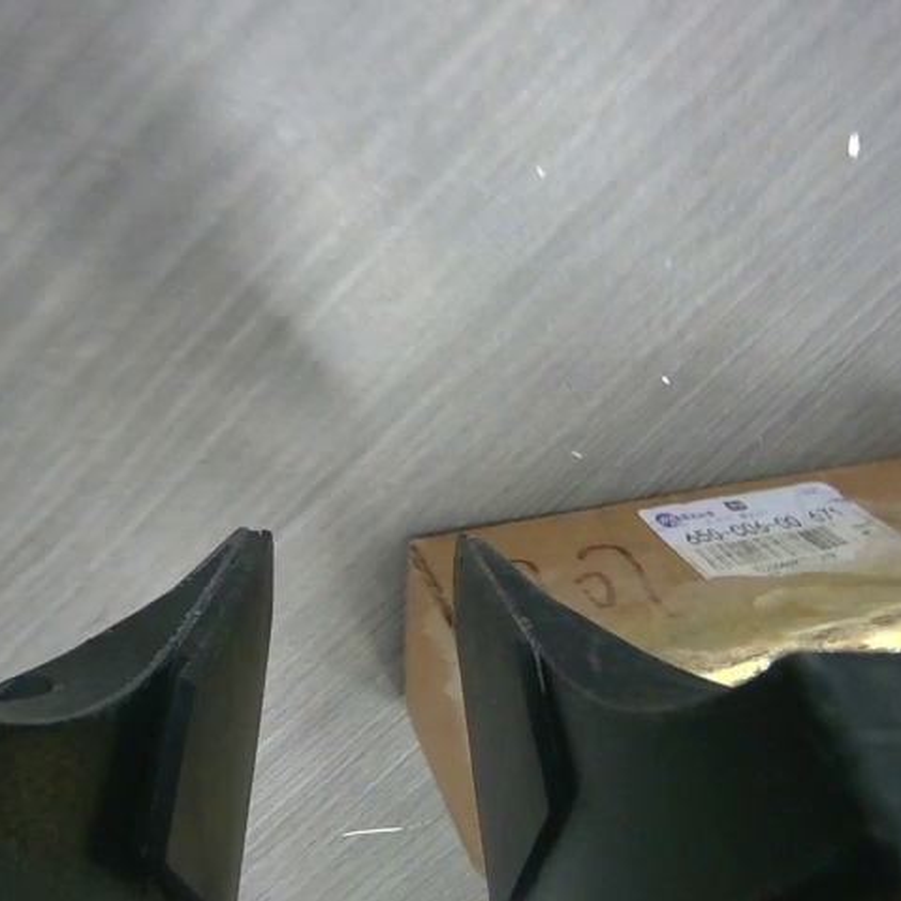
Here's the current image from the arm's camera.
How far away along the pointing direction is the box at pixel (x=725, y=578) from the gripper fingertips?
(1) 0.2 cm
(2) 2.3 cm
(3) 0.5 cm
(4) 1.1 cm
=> 2
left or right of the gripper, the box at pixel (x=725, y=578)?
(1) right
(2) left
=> 1
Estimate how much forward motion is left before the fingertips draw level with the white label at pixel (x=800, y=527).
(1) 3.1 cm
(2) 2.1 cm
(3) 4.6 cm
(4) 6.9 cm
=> 3
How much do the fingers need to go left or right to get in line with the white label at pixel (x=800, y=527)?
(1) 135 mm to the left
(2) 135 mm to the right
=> 2
